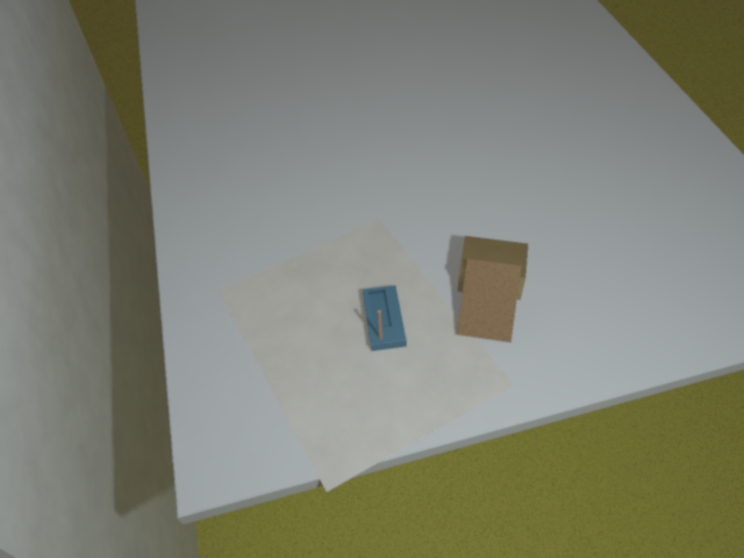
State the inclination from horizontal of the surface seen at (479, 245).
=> 0°
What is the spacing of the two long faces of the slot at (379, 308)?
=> 1 inch
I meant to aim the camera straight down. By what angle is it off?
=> 38°
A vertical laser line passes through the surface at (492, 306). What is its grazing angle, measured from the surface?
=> 55°
